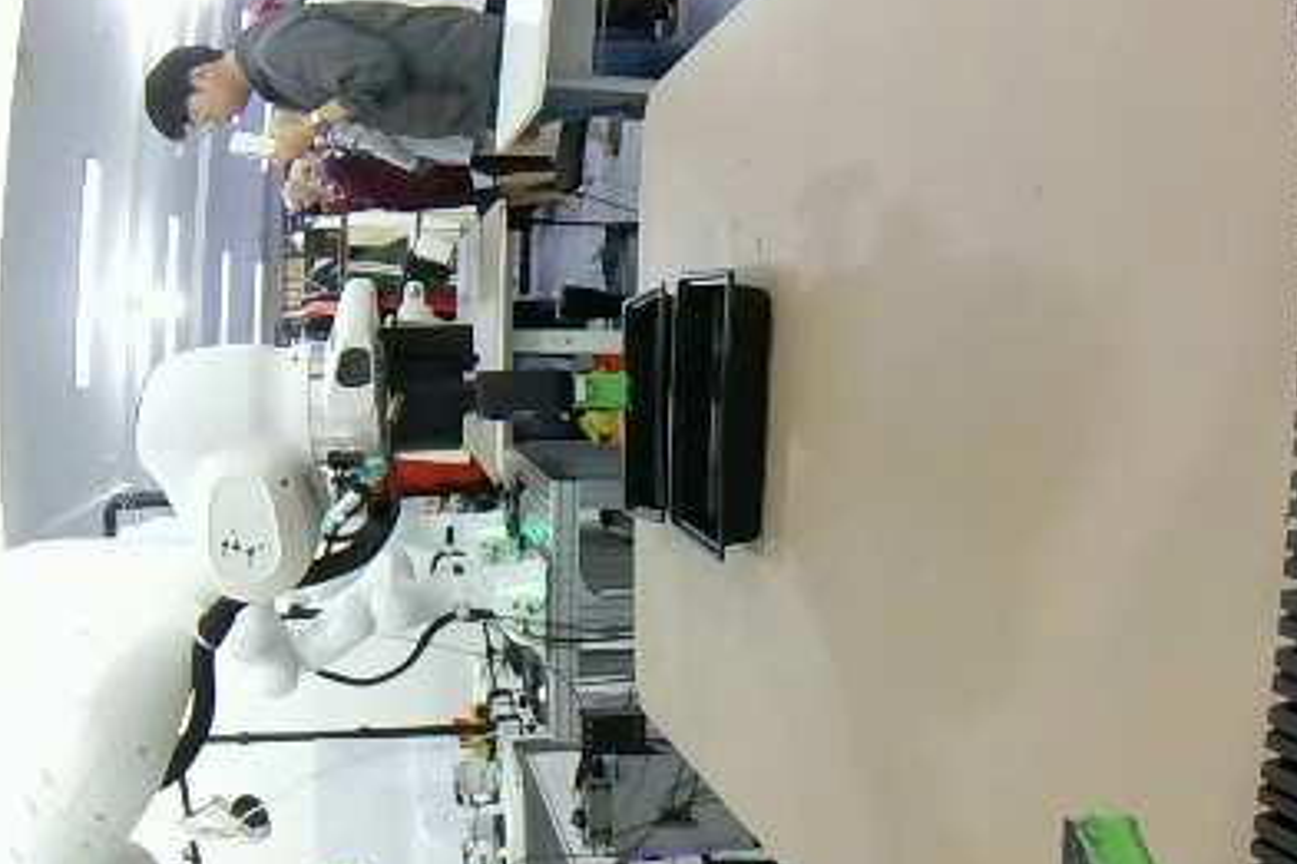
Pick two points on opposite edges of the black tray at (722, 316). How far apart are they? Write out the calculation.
Actual size ≈ 19.3 cm
Opposite edges: (719, 273), (719, 554)
Apparent size = 554 - 273 = 281 px
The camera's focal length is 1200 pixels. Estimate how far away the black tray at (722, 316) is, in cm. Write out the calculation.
Depth = focal length × actual size / apparent size = 1200 × 19.3 / 281 = 82.4 cm
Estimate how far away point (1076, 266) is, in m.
0.432
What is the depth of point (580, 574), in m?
2.675
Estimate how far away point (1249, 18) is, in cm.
32.7
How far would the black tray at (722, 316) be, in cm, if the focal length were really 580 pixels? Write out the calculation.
Depth = focal length × actual size / apparent size = 580 × 19.3 / 281 = 39.8 cm
